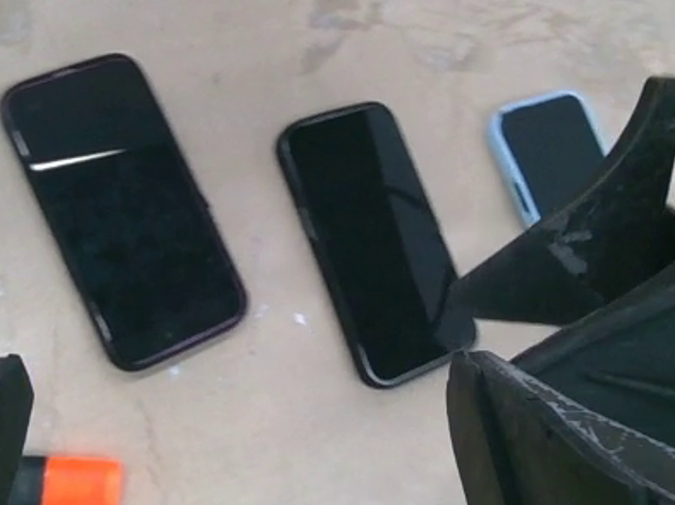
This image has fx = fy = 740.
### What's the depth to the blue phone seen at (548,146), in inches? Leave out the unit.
17.8

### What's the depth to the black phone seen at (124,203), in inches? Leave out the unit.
14.2

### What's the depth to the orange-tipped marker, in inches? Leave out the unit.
12.7

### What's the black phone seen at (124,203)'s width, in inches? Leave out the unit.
2.9

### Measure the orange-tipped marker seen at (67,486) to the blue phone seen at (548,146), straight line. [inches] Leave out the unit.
13.1

